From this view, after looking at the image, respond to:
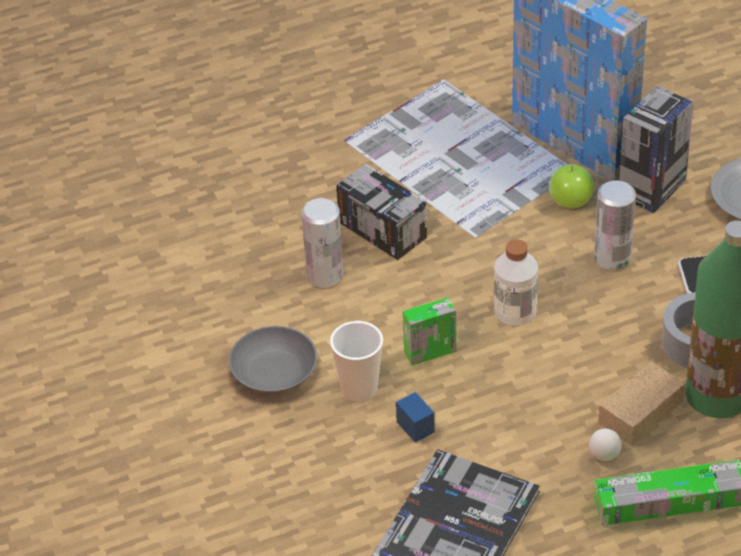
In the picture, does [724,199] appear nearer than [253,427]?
No

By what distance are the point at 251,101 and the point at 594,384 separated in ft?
2.585

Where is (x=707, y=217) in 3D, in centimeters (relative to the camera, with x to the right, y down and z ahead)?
(49.6, -8.9, 317.9)

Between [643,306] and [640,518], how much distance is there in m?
0.386

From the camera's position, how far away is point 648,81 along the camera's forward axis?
3.402m

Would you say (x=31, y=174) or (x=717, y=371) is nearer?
(x=717, y=371)

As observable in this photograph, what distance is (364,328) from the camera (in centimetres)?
292.2

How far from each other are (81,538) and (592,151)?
98.4 cm

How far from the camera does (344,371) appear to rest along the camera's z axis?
290.1 cm

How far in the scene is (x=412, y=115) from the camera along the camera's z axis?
132.39 inches

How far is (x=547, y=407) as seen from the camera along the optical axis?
2928 mm

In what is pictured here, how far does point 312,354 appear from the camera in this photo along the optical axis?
2.981 m

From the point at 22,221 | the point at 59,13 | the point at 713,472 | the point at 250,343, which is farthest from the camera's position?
the point at 59,13

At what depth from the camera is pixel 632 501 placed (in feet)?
9.059

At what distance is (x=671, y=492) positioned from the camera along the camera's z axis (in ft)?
9.086

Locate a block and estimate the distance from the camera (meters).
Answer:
(415, 417), 2.868 meters

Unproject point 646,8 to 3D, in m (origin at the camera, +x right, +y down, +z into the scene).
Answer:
(0.452, -0.440, 3.530)

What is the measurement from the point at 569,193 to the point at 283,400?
1.788 feet
